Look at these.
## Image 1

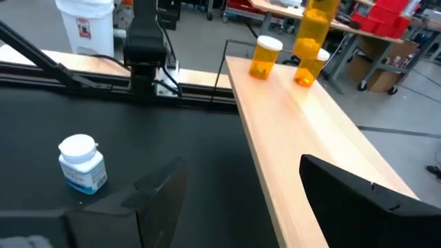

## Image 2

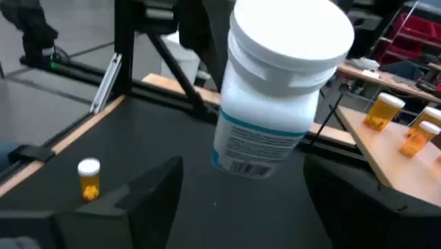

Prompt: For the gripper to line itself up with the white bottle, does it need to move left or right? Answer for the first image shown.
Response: left

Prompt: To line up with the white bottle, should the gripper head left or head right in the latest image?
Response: right

